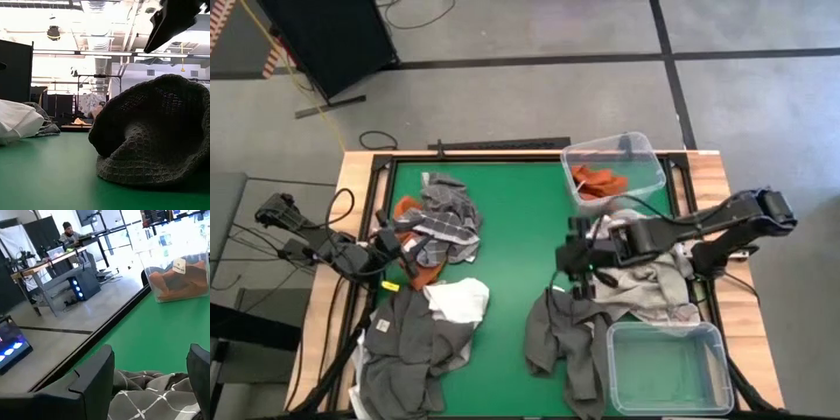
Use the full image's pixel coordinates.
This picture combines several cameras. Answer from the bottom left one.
<question>the plaid cloth near x=148, y=397 less than 10 inches from the end effector fingertips</question>
<answer>Yes</answer>
